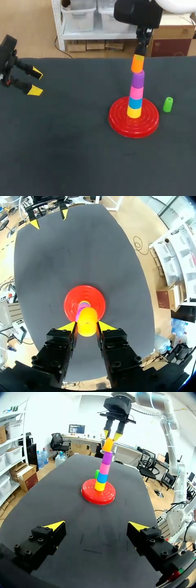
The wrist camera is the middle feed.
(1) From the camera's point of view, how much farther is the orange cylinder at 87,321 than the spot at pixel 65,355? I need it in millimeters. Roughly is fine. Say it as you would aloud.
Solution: sixty millimetres
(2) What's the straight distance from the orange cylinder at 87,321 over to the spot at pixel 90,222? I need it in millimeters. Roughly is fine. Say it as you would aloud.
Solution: five hundred seven millimetres
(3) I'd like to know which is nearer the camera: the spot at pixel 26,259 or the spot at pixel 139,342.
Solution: the spot at pixel 26,259
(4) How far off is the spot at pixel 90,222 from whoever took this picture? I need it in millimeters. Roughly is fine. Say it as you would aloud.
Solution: three hundred sixty-three millimetres
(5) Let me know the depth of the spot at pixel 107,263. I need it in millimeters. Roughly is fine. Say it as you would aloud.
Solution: three hundred seventy-five millimetres
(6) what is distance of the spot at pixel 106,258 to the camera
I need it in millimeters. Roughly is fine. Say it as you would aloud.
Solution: three hundred seventy-four millimetres
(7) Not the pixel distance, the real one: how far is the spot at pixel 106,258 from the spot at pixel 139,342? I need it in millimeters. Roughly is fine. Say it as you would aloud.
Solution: four hundred eighty-five millimetres
